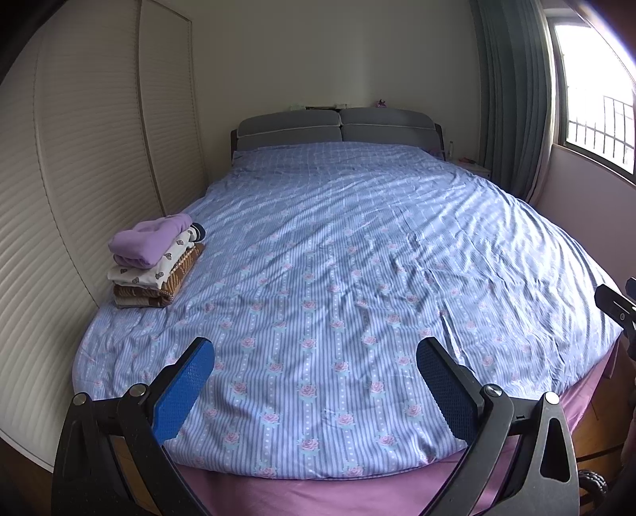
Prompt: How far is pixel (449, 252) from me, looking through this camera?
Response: That's 55.9 centimetres.

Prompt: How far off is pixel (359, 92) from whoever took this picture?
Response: Pixel (359, 92) sits about 183.0 centimetres away.

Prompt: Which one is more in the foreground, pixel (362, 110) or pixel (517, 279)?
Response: Pixel (517, 279) is closest.

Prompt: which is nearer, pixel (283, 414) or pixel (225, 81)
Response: Pixel (283, 414) is closer.

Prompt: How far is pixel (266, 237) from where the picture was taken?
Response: Close to 67.1 centimetres.

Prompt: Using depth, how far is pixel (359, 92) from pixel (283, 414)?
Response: About 246.2 centimetres.

